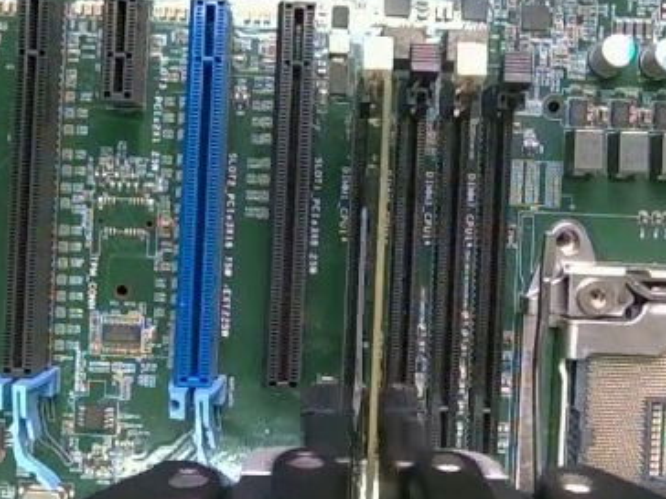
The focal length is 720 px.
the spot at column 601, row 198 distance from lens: 7.0 inches
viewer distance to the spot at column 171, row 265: 6.9 inches
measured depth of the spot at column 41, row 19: 6.3 inches
